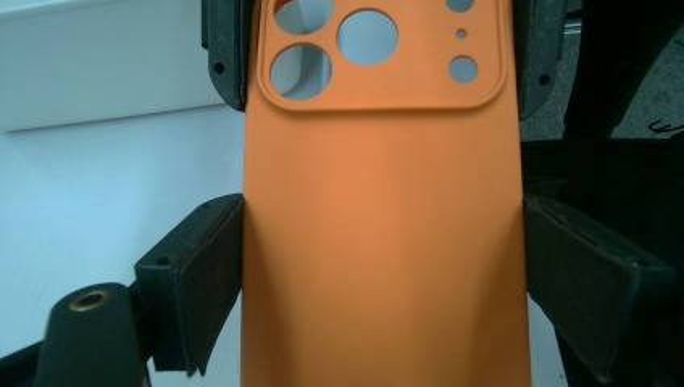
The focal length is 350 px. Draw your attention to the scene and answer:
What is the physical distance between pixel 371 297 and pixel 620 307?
4.6cm

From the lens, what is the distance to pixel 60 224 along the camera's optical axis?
0.233 m

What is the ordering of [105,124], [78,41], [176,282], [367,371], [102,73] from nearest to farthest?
1. [176,282]
2. [367,371]
3. [78,41]
4. [102,73]
5. [105,124]

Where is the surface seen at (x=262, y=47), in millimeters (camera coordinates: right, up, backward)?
(-21, 38, -91)

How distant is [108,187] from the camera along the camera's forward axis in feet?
0.792

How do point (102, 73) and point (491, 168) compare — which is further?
point (102, 73)

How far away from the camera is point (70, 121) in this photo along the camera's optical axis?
0.268 m

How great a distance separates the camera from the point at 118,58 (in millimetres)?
215

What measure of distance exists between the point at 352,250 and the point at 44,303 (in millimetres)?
225

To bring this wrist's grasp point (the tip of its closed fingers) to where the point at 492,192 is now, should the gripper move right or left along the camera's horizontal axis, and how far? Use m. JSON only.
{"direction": "right", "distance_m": 0.027}

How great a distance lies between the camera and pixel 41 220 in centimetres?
23.8

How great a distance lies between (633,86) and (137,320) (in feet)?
1.604

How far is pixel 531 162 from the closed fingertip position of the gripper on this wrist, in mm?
346

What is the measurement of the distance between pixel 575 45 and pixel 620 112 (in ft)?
3.069

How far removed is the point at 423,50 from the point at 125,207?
0.729 ft

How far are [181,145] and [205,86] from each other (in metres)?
0.046

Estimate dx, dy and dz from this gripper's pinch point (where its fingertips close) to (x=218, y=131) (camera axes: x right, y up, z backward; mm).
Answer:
(-98, 52, -136)

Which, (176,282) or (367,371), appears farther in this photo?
(367,371)

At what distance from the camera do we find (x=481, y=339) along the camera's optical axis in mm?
79

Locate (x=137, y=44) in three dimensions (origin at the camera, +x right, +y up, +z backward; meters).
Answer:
(-0.121, 0.088, -0.205)

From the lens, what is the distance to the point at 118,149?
257 millimetres

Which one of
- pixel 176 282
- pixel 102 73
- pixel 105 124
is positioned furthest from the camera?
pixel 105 124

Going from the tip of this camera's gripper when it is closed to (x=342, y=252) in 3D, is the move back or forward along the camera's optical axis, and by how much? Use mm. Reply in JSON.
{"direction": "back", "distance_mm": 30}

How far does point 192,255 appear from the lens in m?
0.063

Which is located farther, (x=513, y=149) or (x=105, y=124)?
(x=105, y=124)

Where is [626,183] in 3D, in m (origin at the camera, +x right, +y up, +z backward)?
(0.206, 0.008, -0.251)

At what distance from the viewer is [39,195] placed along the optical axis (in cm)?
24.9
